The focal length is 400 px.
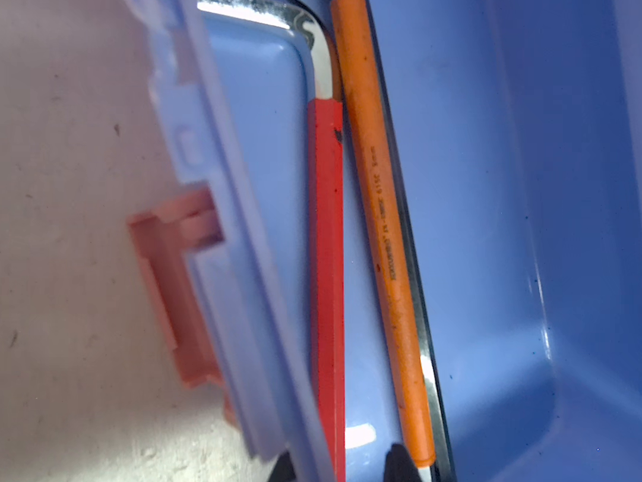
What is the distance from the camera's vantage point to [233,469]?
0.438 feet

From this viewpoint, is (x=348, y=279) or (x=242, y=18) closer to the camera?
(x=242, y=18)

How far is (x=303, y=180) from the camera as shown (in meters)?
0.132

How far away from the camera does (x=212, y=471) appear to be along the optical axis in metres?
0.131

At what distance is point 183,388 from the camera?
12.6 centimetres

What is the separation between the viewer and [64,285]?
0.113 m

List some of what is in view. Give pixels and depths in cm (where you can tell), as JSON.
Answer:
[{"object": "red hex key", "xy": [329, 265], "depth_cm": 13.1}, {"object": "pink latch", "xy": [174, 277]}, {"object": "orange hex key", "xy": [380, 217], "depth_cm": 13.5}]

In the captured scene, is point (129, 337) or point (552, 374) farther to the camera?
point (552, 374)

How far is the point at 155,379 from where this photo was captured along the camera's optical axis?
0.123 metres

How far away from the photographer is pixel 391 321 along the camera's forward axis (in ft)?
0.470

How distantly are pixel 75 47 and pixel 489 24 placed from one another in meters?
0.139

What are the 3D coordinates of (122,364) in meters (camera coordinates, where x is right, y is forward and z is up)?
(-0.058, 0.119, -0.034)

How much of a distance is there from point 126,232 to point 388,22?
0.348 feet

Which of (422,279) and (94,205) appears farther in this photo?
(422,279)

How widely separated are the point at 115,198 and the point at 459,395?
141mm

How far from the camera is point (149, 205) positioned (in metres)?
0.120

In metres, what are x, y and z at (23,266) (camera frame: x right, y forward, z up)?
(-0.078, 0.109, -0.006)

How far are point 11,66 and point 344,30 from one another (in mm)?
92
